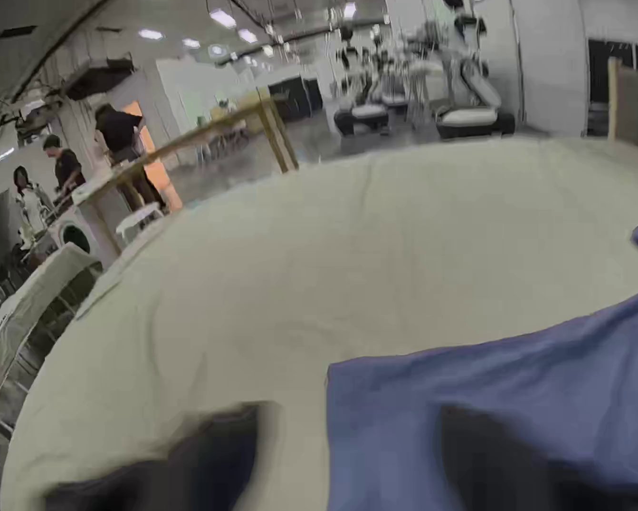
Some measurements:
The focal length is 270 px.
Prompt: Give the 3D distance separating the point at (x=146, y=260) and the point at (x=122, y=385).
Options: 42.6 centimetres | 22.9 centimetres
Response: 42.6 centimetres

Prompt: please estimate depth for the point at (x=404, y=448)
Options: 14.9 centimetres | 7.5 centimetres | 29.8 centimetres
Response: 14.9 centimetres

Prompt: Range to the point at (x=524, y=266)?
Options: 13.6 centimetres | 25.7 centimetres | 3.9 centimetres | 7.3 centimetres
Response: 25.7 centimetres

